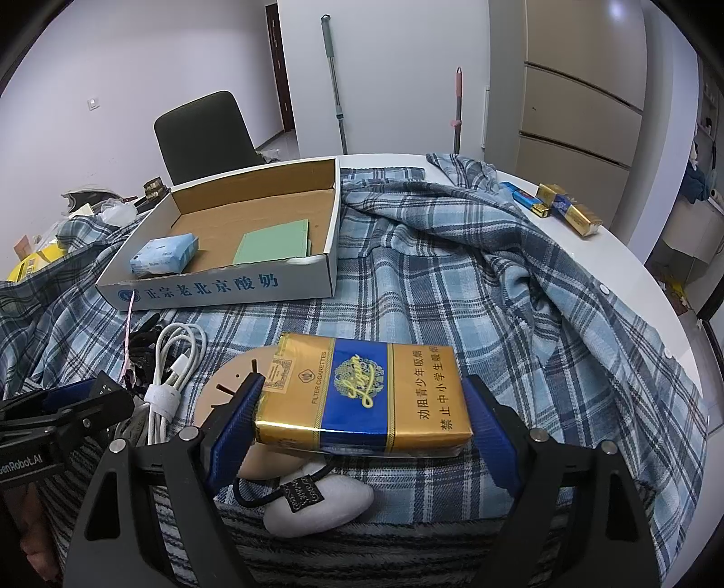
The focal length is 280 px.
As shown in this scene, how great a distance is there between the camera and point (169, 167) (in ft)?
2.864

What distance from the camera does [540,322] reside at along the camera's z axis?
0.160 meters

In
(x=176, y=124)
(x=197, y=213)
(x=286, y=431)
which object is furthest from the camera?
(x=176, y=124)

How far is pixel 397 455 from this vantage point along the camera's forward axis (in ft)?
0.317

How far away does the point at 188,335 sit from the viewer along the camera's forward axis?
17.6cm

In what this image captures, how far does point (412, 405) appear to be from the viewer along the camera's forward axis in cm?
10.2

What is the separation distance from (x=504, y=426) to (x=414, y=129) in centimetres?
139.5

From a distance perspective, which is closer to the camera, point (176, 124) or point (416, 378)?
point (416, 378)

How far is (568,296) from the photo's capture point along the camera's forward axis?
14.3 cm

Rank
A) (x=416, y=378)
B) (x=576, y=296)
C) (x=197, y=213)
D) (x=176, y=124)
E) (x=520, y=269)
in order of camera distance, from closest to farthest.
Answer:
(x=416, y=378) < (x=576, y=296) < (x=520, y=269) < (x=197, y=213) < (x=176, y=124)

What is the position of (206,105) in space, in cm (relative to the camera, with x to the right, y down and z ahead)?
(-57.7, -73.7, 72.8)

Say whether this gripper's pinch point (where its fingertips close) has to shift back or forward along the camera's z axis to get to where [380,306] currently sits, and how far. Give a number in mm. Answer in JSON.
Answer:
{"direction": "forward", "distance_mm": 56}

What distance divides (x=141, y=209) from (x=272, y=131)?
366.1cm

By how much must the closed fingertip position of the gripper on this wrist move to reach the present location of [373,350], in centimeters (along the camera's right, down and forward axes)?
(0.5, -1.4, -0.3)

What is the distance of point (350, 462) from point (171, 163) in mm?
1264

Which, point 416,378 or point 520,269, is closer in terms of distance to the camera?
point 416,378

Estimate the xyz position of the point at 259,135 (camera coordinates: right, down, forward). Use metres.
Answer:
(-1.288, -2.108, 2.908)

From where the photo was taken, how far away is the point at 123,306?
0.201 metres

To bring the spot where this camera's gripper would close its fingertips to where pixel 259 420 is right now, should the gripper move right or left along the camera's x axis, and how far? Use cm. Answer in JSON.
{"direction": "left", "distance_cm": 3.9}

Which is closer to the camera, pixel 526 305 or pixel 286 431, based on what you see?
pixel 286 431

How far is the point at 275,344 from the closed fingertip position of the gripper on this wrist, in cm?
7.7

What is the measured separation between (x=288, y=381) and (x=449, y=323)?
0.382 ft

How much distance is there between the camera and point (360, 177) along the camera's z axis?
347 mm

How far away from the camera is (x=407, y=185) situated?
0.278m

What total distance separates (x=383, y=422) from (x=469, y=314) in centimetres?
11.8

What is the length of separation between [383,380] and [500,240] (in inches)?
5.51

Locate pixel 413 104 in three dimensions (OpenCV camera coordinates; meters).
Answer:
(0.247, -0.922, 1.045)
